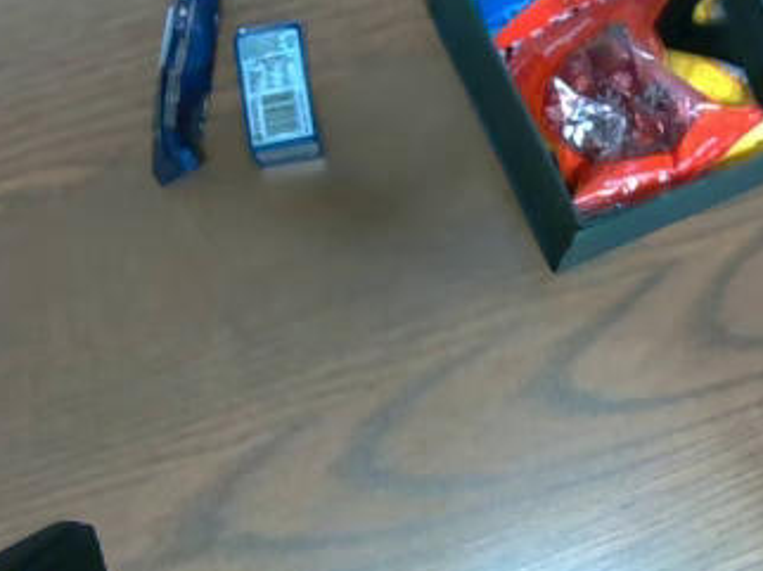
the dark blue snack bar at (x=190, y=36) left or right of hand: Left.
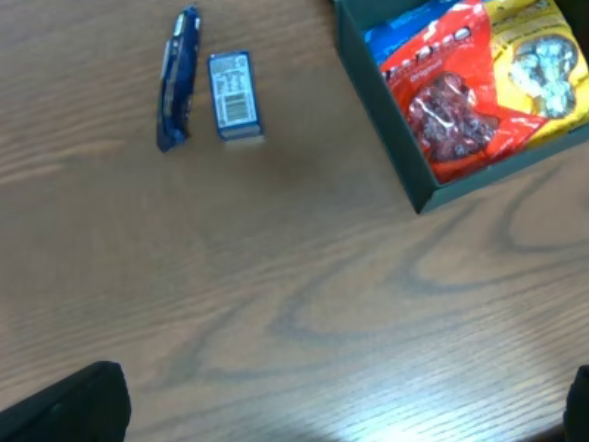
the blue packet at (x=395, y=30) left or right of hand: Right.
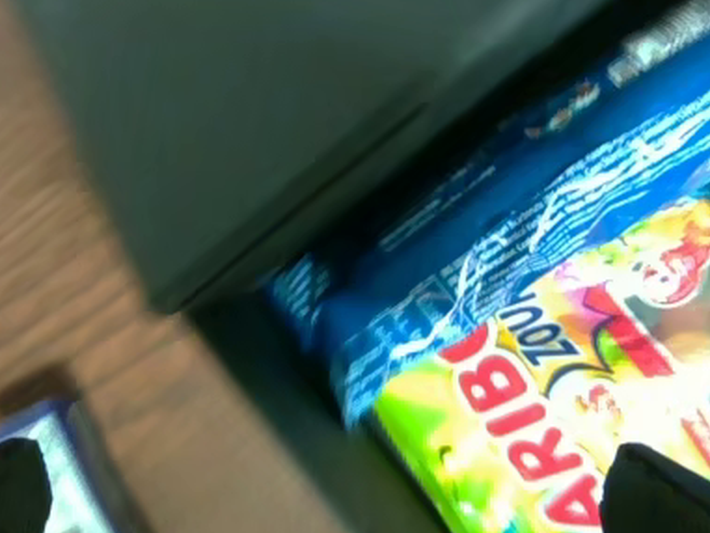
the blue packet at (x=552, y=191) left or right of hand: Right.
